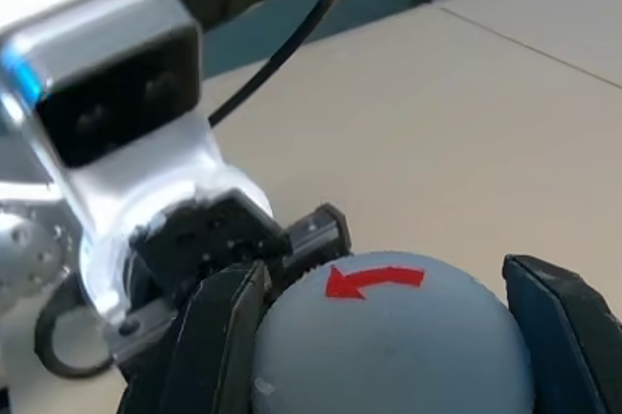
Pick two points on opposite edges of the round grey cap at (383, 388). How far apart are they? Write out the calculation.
Actual span ≈ 4.7 cm
Edges: (252, 390), (532, 386)
Span in pixels = √((532 − 252)² + (390 − 386)²) = 280 px
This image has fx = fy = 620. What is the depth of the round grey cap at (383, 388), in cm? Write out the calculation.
Depth = focal length × actual span / span in pixels = 620 × 4.7 / 280 = 10.4 cm
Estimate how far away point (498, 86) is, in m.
0.66
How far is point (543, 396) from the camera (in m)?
0.10
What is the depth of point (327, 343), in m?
0.11
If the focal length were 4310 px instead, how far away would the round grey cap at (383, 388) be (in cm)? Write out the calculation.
Depth = focal length × actual span / span in pixels = 4310 × 4.7 / 280 = 72.3 cm
